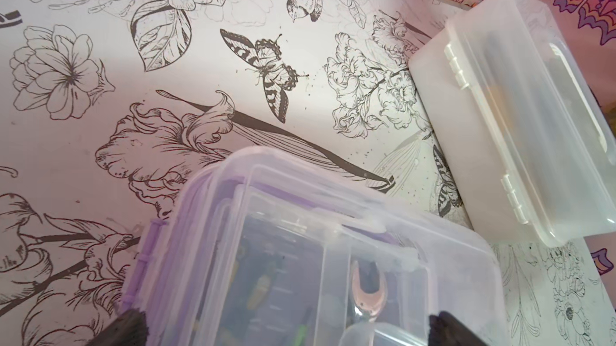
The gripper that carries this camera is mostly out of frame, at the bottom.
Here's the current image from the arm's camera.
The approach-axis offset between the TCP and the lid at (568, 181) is 190 millimeters.
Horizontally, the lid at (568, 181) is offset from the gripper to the right.
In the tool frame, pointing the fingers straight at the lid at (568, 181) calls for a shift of 278 millimeters to the right and 62 millimeters down.
